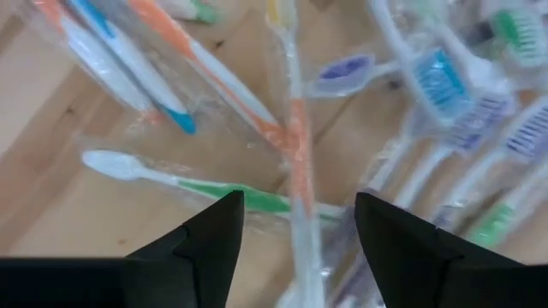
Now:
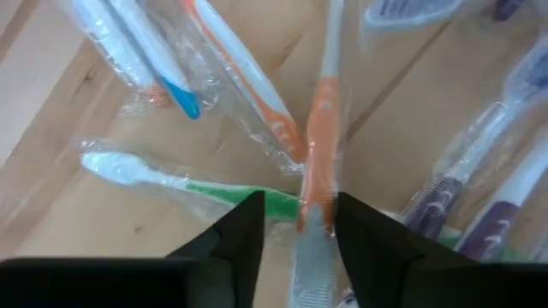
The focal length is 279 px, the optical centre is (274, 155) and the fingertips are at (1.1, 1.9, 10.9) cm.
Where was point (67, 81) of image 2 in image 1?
[49, 111]
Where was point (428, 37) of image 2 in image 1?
[342, 104]
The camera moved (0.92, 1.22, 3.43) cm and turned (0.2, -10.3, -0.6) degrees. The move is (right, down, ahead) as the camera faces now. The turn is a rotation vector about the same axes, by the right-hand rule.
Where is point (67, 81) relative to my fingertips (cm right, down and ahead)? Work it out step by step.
Same point in image 1: (49, 111)
Lens distortion: small
With the camera's turn undone = (49, 111) rotated by (-0.2, 10.3, 0.6) degrees = (122, 115)
Parallax in x = 122 - 67 = 55 px
Pixels from centre = 122 - 274 = -152 px
Depth = (focal length · move right - pixels from centre · move ahead) / parallax = (279 · 0.92 - (-152) · 3.43) / 55 = (256.68 - (-521.36)) / 55 = 778.04 / 55 = 14.1 cm
Right of the camera ≈ -10.6 cm
Down from the camera ≈ -3.8 cm
Offset = (right, down, depth) - fingertips = (-10.6, -3.8, 14.1) - (1.1, 1.9, 10.9) = (-11.7, -5.7, 3.2) cm
Between the fingers? no
